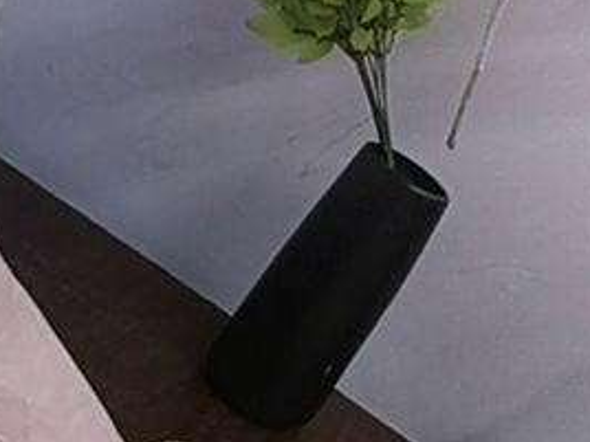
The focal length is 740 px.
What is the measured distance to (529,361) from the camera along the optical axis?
0.653 m

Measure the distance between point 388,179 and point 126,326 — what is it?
0.232 meters

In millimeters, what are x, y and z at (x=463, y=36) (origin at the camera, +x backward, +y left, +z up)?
(-605, -143, 156)

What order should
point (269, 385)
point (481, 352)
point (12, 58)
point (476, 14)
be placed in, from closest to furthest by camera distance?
point (269, 385) < point (476, 14) < point (481, 352) < point (12, 58)

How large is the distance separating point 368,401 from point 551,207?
254 millimetres

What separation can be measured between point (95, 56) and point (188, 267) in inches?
8.97

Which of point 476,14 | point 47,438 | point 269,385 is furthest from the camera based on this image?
point 476,14

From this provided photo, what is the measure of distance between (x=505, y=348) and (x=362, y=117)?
0.244m

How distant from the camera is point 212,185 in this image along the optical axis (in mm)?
696

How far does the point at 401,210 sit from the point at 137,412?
0.222 meters

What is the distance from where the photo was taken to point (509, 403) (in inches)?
26.31

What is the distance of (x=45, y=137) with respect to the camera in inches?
28.74

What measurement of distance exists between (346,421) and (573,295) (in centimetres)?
23.1

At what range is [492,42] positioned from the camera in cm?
59.9

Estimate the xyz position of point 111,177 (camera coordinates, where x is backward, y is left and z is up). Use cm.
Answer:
(-72.0, 18.1, 4.5)

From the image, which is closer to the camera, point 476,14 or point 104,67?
point 476,14

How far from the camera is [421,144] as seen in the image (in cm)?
63.6

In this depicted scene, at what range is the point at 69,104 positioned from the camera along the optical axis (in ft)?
2.348

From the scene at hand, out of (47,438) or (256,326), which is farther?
(256,326)

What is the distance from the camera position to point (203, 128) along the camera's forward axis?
2.245ft

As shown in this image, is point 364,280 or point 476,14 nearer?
point 364,280

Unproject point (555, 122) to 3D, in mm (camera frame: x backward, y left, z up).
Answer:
(-601, -221, 87)

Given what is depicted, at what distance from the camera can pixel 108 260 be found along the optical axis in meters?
0.625
